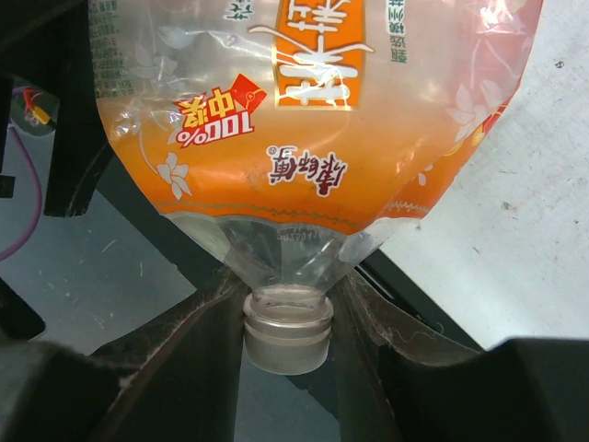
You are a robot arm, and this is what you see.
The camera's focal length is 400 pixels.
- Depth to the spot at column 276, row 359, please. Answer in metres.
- About 0.116 metres.
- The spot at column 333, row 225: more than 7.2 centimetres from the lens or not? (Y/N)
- Y
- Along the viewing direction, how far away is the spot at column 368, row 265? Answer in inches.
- I'd say 14.1 inches.
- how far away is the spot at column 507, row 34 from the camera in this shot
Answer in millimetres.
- It's about 95 millimetres away.
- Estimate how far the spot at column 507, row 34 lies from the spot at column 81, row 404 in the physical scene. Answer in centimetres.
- 11.2 centimetres or so.
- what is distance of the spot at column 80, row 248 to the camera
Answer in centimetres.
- The depth is 44.6 centimetres.
